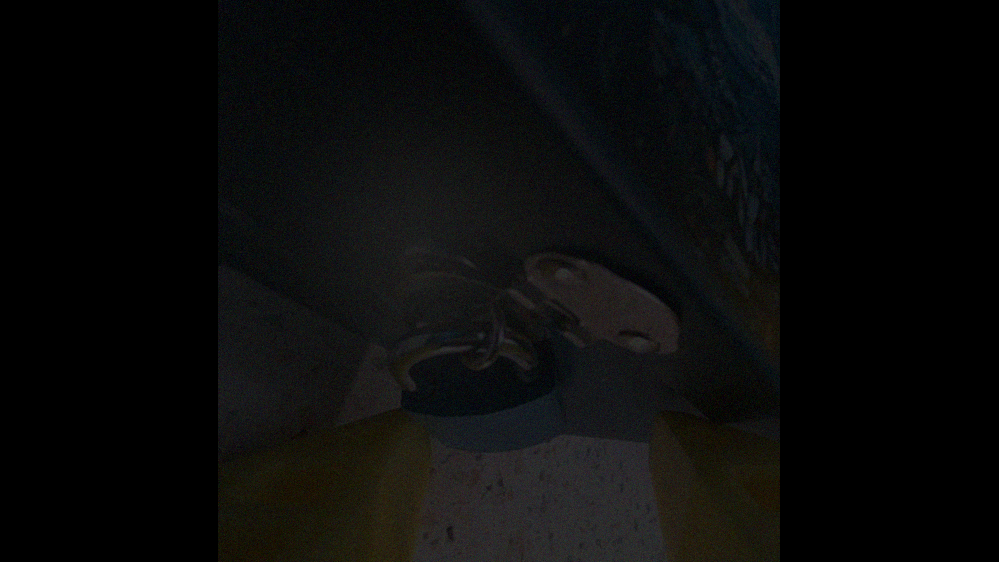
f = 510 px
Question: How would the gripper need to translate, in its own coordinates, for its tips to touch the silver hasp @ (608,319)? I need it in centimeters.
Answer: 0.8cm right, 4.0cm up, 2.0cm back.

